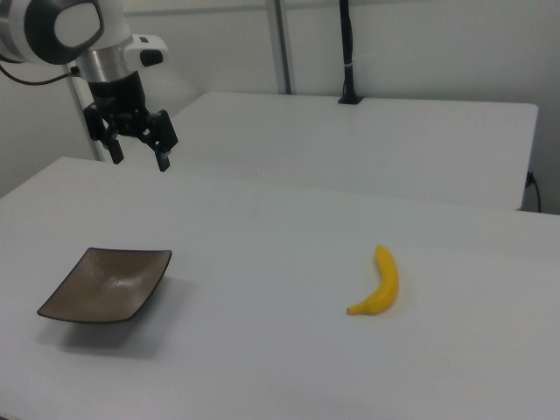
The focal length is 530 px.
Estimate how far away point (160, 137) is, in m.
0.820
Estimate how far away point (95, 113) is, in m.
0.850
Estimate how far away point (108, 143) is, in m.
0.873
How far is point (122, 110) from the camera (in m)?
0.790
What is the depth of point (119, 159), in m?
0.905
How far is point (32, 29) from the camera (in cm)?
61.7
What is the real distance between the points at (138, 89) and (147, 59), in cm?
5.1
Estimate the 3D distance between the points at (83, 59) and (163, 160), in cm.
19.7
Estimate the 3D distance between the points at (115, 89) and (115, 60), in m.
0.045
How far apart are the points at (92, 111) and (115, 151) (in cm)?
7.9
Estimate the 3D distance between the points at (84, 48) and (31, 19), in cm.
7.4
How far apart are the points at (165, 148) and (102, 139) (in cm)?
12.8
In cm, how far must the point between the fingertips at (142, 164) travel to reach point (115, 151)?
4.9
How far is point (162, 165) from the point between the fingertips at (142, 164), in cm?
5.1
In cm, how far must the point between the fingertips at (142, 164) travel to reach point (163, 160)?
5.6
